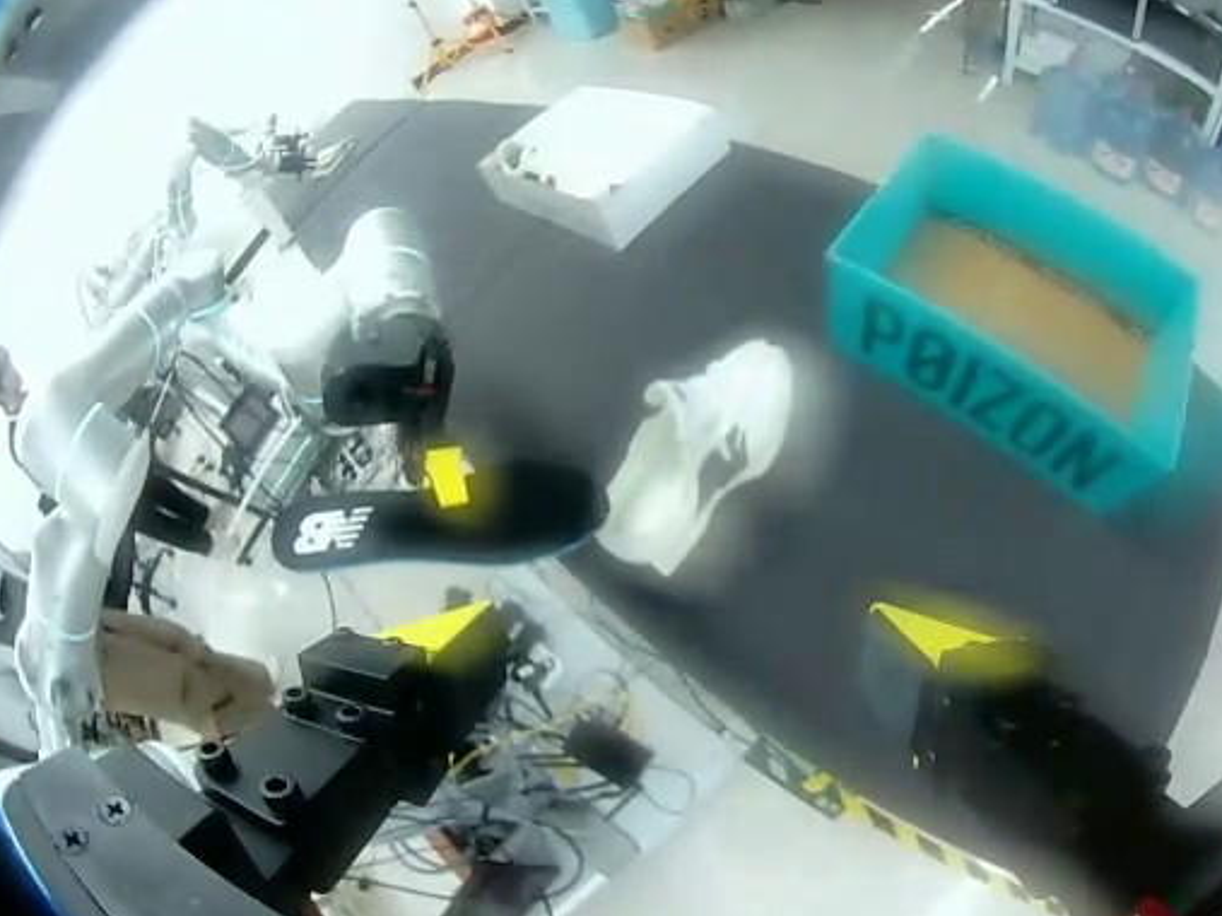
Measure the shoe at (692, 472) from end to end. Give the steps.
Real size ≈ 25.7 cm
Edge pixels: (656, 569), (740, 348)
Size in the image = √((740 - 656)² + (569 - 348)²) = 236 px
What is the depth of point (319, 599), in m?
1.547
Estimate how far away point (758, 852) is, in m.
0.931
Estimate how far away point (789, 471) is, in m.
0.553
